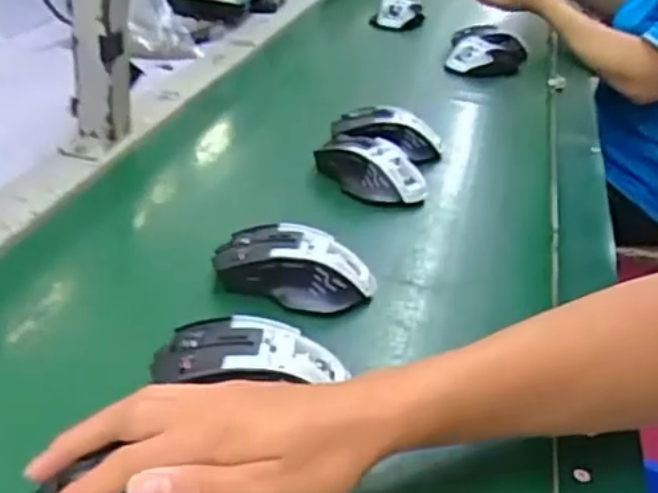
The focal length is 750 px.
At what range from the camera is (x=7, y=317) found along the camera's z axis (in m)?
0.513

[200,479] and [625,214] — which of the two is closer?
[200,479]

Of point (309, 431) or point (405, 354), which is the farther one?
point (405, 354)

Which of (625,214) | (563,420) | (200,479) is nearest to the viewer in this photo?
(200,479)

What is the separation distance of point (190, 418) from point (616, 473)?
23.8 centimetres

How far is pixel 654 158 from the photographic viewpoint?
1.132 metres

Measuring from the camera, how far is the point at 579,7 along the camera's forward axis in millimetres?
1253

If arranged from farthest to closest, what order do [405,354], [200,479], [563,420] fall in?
1. [405,354]
2. [563,420]
3. [200,479]

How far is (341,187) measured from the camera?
0.702 metres

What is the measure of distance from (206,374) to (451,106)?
2.048 ft

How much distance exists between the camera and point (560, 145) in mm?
841

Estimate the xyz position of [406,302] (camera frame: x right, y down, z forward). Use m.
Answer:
(0.057, 0.042, 0.555)

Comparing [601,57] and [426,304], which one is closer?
[426,304]

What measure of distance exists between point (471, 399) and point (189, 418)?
0.137 meters

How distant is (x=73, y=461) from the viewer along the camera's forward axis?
35.8cm

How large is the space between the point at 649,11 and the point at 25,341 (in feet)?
3.183

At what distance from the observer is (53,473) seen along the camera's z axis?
0.357 metres

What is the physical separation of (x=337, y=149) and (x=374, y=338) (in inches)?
9.61

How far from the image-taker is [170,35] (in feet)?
3.217

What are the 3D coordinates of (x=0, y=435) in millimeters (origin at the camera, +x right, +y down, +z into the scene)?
(-202, 116, 458)

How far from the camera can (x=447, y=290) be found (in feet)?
1.908

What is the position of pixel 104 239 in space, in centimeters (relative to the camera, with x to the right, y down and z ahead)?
(-18.8, -0.6, 62.4)
